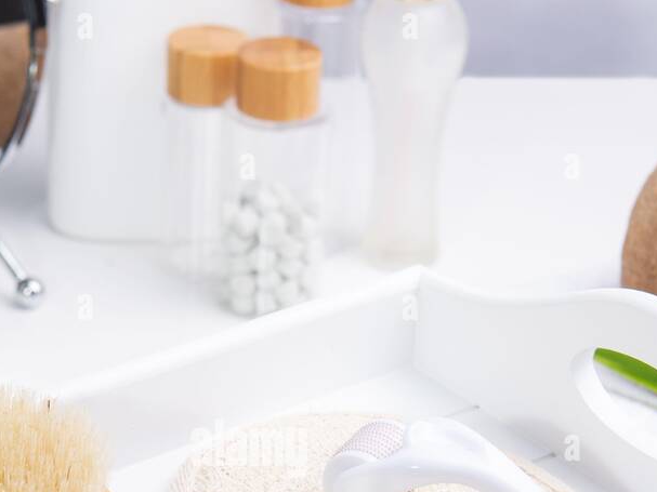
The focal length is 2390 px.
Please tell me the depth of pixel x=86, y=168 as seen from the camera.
The distance between the lens and pixel x=86, y=168 is 87.9 cm.
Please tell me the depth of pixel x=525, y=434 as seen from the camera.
The distance between the lens and pixel x=525, y=434 is 67.1 cm.
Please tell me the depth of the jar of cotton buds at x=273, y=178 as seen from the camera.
The distance between the lens and the jar of cotton buds at x=273, y=178 is 83.9 cm.
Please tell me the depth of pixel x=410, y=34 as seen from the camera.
The distance between the lens and pixel x=410, y=34 is 84.0 cm.
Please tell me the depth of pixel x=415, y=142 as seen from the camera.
The distance between the lens and pixel x=415, y=142 is 86.5 cm.
